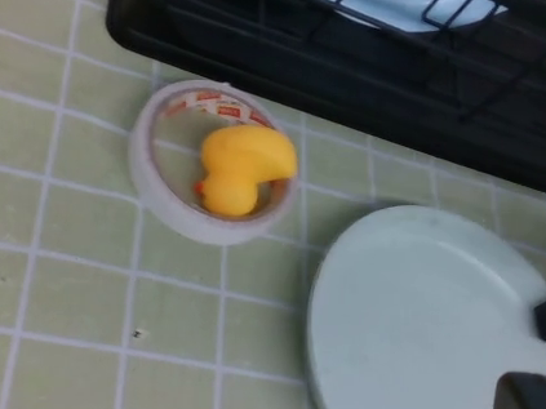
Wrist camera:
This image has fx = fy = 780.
**Tell me how far it is between the surface at [291, 262] and the surface at [138, 296]. (Unit: cm) Number only.**
9.6

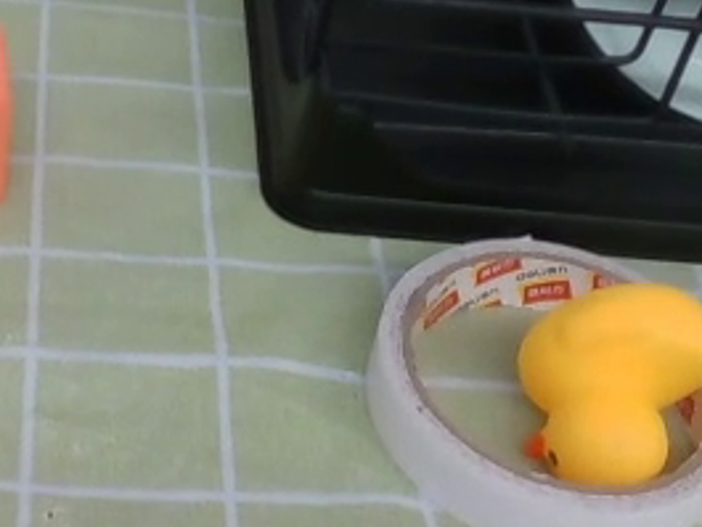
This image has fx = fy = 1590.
**Tell me how far it is between the surface at [147, 194] and the surface at [682, 491]. (Unit: cm) Number only.**
17.6

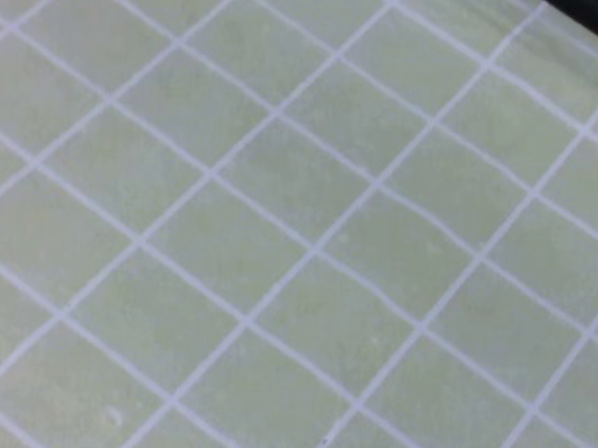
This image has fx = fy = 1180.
**Tell me how far it is between the surface at [184, 265] and the surface at [466, 365]. (Unit: cm) Number only.**
10.6

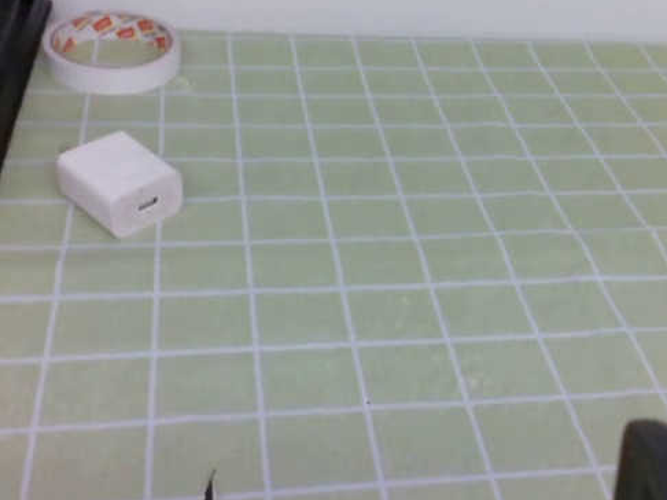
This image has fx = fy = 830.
**Tell me how far it is between the surface at [471, 228] and the surface at [563, 392]. (Unit: cm) Number only.**
12.5

